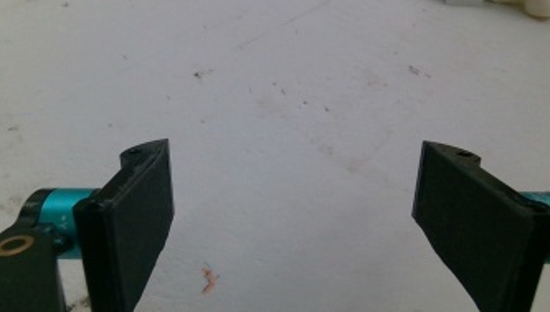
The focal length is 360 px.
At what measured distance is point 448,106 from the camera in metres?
0.228

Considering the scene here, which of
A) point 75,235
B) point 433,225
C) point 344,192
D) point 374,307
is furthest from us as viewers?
point 344,192

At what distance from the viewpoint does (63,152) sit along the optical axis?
0.639 ft

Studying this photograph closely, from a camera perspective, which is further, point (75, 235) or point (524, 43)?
point (524, 43)

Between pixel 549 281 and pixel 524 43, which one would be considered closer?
pixel 549 281

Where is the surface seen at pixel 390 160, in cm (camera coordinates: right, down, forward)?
(6.3, 0.3, 19.9)

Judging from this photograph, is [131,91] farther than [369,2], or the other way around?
[369,2]

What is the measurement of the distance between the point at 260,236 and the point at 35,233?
112mm

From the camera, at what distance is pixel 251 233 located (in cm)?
16.9

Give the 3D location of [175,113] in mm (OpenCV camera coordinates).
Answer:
(-61, -26, 216)

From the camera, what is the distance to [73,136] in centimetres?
20.2

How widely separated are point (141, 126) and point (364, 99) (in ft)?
0.454

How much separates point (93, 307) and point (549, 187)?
0.217 metres

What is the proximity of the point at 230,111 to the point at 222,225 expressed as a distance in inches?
3.02

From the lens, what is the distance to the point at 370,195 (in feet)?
0.606

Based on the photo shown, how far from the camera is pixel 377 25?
282mm

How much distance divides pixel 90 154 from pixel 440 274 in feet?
0.610

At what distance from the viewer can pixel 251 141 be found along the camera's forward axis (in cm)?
20.5

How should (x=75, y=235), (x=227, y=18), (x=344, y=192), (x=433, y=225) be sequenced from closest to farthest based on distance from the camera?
(x=75, y=235)
(x=433, y=225)
(x=344, y=192)
(x=227, y=18)

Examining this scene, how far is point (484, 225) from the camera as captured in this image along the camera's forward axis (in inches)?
3.03

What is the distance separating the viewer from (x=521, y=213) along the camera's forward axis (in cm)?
6.8

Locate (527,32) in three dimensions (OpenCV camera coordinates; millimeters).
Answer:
(196, -97, 283)

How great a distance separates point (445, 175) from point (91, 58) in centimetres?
24.6
